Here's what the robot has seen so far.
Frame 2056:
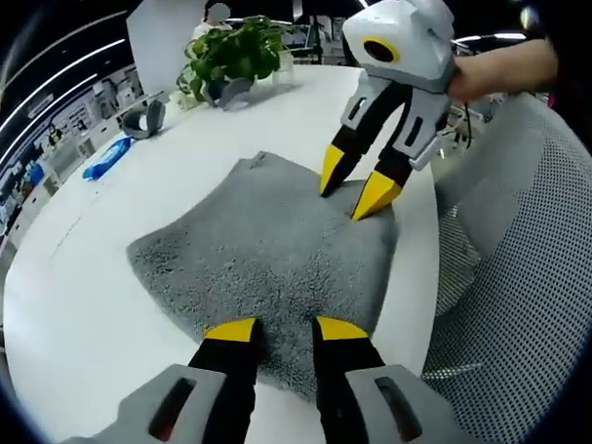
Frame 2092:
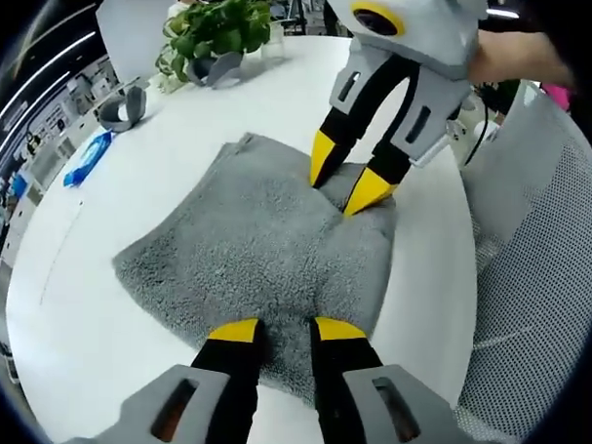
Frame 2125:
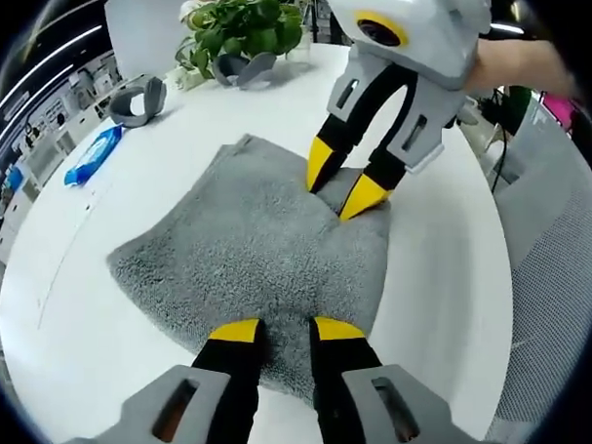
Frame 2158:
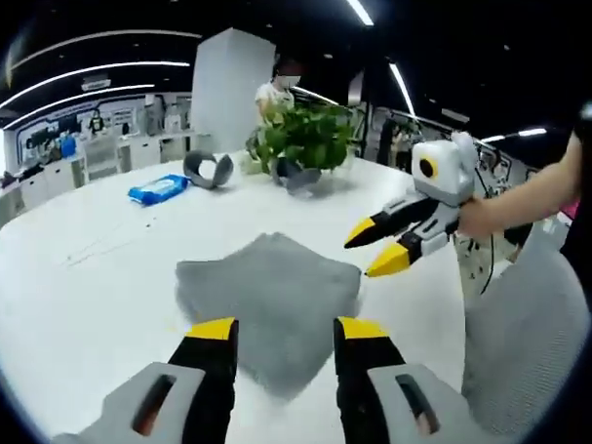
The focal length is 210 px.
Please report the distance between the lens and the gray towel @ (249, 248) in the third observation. 138 millimetres
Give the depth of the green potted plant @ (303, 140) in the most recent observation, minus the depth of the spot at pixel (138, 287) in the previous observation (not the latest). 508 millimetres
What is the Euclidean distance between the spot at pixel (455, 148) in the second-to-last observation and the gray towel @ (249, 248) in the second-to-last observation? 369 millimetres
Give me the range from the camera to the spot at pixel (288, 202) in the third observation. 160 millimetres
